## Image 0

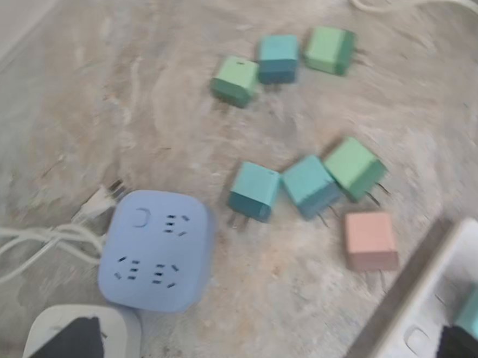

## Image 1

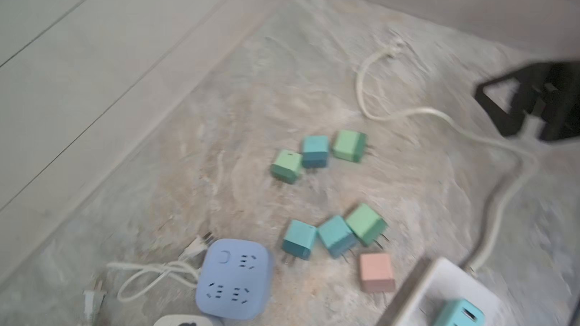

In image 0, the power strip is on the right.
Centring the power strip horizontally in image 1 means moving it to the left.
